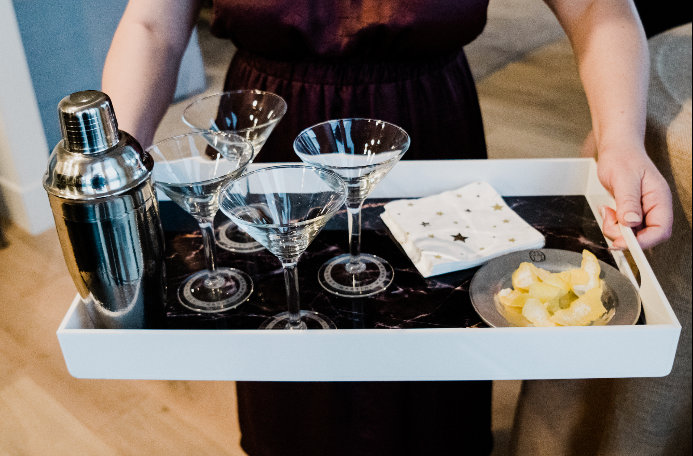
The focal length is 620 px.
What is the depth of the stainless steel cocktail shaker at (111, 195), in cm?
57.1
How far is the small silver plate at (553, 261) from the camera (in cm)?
69.4
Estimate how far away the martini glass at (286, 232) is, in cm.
67.0
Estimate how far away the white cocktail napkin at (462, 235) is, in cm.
80.4
